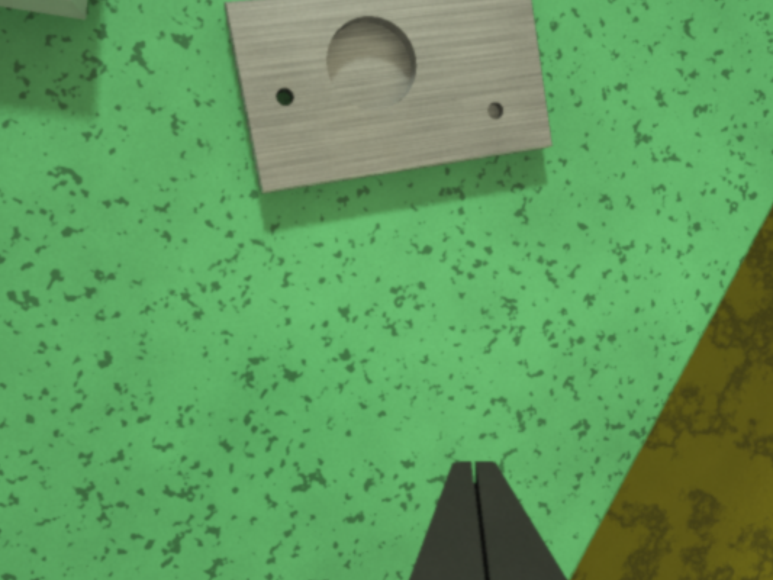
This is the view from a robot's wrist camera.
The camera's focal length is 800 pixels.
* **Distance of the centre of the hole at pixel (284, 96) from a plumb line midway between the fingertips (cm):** 9
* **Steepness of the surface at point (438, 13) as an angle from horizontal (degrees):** 0
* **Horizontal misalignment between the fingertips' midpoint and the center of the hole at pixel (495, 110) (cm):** 8
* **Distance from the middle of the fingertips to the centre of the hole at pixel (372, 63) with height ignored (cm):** 9
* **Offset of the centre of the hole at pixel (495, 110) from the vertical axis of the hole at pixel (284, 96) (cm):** 6
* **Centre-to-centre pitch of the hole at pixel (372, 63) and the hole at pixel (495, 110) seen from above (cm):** 4
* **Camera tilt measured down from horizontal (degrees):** 79
